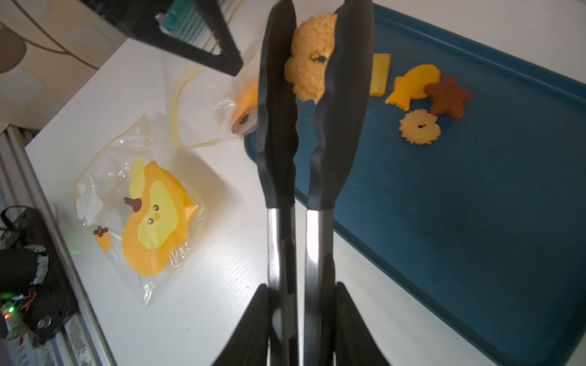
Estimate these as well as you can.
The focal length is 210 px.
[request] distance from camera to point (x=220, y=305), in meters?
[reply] 0.25 m
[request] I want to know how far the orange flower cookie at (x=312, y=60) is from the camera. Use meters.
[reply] 0.08 m
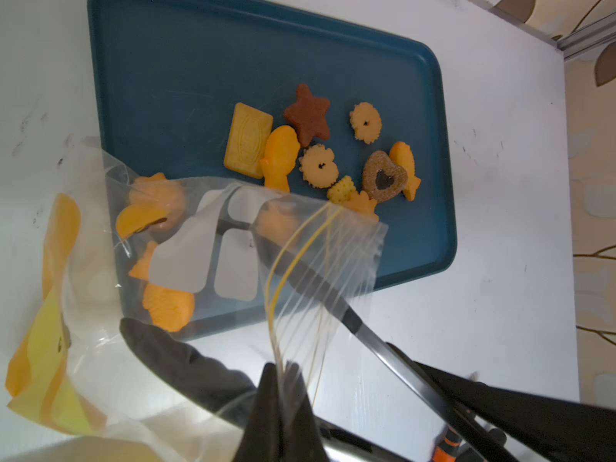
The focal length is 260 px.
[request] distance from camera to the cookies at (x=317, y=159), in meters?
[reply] 0.25 m
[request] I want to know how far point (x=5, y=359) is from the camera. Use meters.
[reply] 0.15 m
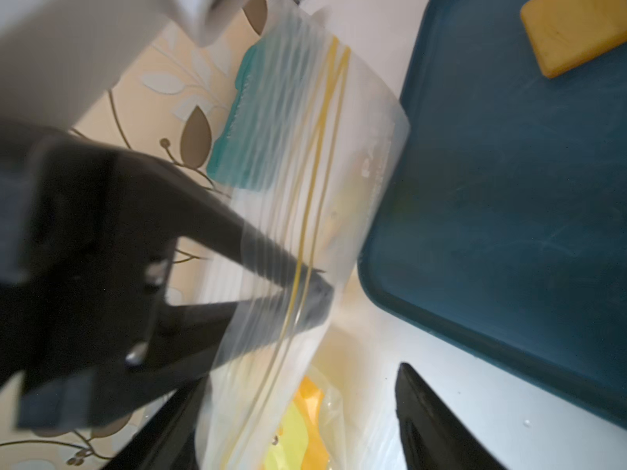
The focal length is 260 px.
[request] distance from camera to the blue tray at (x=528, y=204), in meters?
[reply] 0.15 m
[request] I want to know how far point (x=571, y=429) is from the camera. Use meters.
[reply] 0.12 m
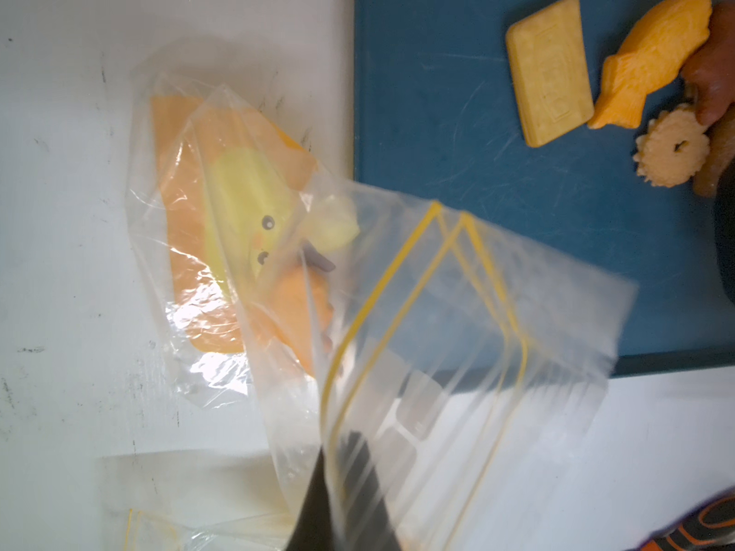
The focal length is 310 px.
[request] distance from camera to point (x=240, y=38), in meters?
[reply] 0.14 m
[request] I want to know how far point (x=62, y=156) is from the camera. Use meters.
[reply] 0.14 m
